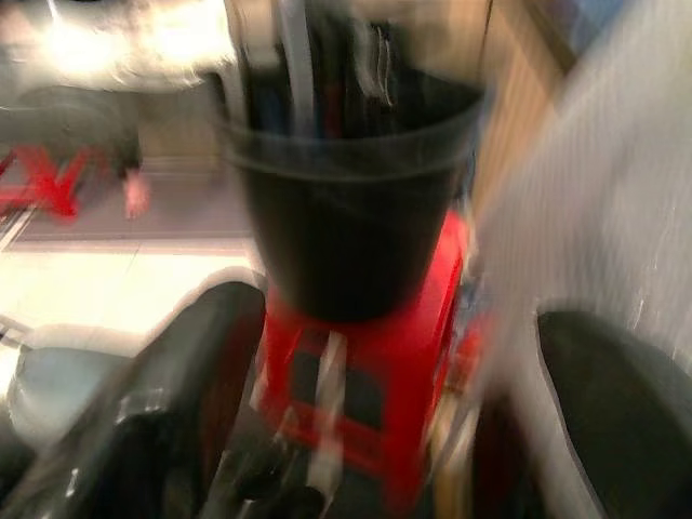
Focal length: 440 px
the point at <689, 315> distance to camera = 19.9 centimeters
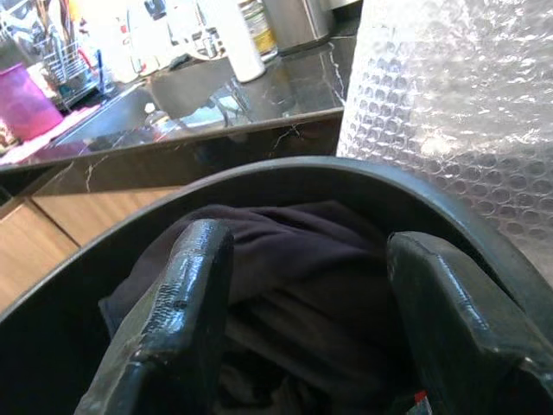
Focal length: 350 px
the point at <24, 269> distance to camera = 102.1 centimeters
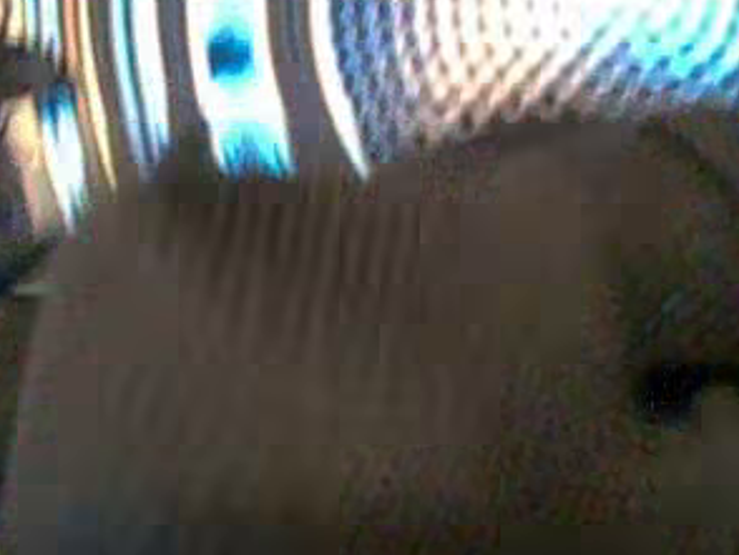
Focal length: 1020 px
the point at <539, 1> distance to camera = 46.2 centimeters
